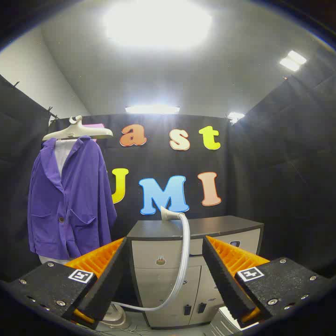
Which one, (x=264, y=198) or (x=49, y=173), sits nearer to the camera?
(x=49, y=173)

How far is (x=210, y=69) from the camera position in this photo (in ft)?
6.486

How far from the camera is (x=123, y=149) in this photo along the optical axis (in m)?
1.204

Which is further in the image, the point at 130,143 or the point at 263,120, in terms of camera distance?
the point at 130,143

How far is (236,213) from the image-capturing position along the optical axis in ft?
3.362

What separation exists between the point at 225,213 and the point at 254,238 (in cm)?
64.7

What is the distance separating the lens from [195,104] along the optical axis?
3.073 meters

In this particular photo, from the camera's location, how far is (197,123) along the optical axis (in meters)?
1.401

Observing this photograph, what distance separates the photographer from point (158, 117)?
4.538 feet

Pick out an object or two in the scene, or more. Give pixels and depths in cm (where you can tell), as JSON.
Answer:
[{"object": "pale hanger", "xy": [77, 131]}, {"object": "purple jacket", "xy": [72, 200], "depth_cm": 46.4}, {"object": "cabinet", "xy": [217, 227], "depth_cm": 54.8}, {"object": "white garment", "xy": [63, 154], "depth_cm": 55.2}]

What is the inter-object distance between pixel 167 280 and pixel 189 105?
3.486 meters

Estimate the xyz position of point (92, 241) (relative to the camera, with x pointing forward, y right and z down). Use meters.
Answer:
(0.439, -0.268, 0.299)

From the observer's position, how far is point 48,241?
38.6 cm

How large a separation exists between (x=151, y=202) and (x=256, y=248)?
2.580 ft

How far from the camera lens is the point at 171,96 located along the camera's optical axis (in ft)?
9.344

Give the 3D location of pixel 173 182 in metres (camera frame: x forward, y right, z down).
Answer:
(1.138, 0.044, 0.126)

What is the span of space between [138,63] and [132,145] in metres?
1.833

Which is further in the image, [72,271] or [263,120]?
[263,120]
